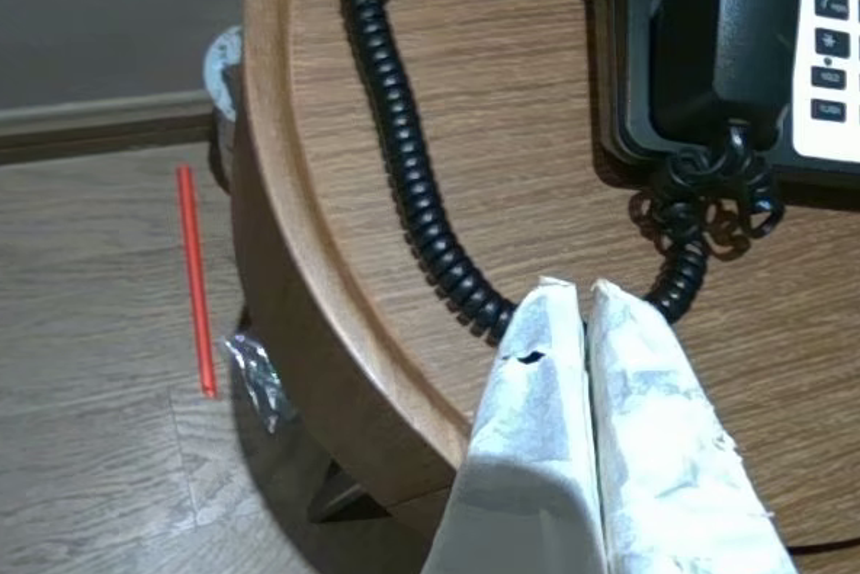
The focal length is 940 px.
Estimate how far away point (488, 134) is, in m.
0.361
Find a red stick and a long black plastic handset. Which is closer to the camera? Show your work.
Red stick: at (183, 170), depth ≈ 93.4 cm
Long black plastic handset: at (727, 10), depth ≈ 31.9 cm
Depths: 31.9 < 93.4
Closer to the camera: long black plastic handset
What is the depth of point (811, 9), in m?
0.364
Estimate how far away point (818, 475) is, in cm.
37.3
